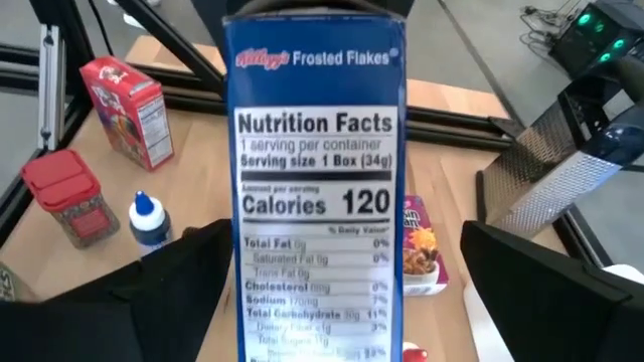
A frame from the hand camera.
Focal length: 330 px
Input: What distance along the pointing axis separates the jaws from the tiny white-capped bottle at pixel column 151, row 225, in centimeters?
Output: 16.1 centimeters.
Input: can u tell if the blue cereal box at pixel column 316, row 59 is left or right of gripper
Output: Going by the photo, left.
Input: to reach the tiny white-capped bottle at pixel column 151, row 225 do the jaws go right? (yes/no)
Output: no
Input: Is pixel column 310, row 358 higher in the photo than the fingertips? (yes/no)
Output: No.
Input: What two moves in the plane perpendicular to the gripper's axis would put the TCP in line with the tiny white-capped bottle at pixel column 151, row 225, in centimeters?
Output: Shift 16.2 centimeters left and 8.5 centimeters down.
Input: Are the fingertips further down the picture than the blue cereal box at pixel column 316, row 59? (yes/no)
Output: Yes.
